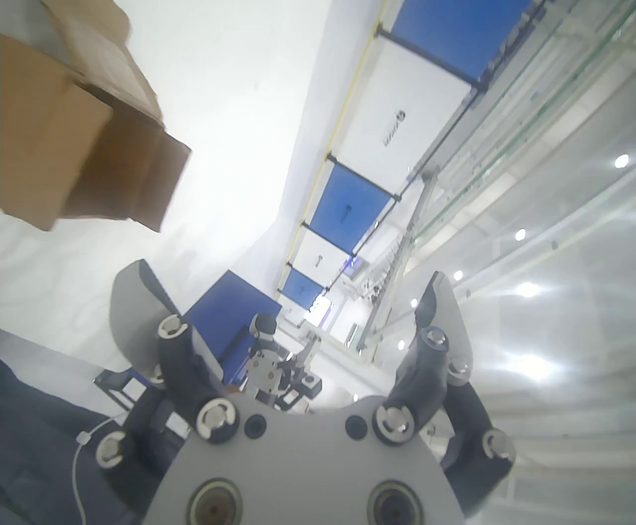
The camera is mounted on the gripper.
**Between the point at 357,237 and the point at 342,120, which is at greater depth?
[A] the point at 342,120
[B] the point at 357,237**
[B]

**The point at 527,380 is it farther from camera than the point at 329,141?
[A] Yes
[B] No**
[A]

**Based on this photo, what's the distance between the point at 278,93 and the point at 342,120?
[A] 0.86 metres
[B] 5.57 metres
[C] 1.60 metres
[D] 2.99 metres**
[D]

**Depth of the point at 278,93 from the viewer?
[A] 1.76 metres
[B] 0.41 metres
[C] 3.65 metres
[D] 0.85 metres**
[B]

